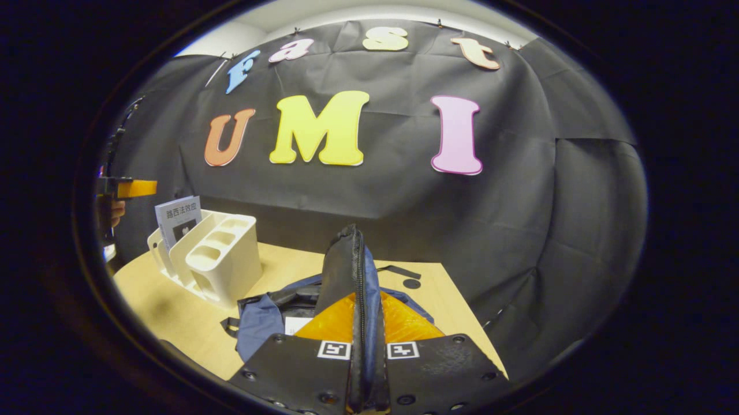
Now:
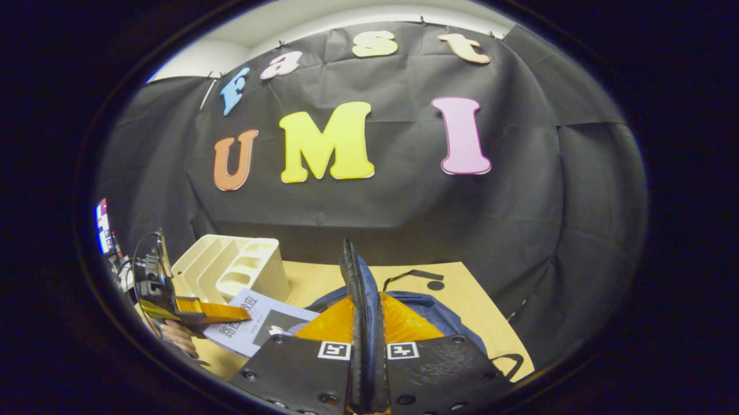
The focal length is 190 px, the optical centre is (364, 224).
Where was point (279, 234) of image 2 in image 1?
[257, 213]
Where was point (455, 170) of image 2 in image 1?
[445, 168]
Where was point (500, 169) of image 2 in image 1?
[491, 173]
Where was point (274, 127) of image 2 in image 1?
[271, 108]
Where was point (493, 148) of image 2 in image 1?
[487, 152]
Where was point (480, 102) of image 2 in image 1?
[480, 105]
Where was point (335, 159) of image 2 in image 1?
[326, 144]
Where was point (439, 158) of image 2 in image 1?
[430, 155]
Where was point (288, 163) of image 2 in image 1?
[278, 144]
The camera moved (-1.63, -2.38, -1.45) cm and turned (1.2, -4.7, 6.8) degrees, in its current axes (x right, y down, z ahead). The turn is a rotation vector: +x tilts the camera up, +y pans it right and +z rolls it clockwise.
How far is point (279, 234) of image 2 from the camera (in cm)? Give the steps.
In image 1: (257, 213)
Lens distortion: too large to triangulate
Depth ≈ 69.4 cm
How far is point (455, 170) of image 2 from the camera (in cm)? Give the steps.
In image 1: (445, 168)
Lens distortion: too large to triangulate
Depth ≈ 50.1 cm
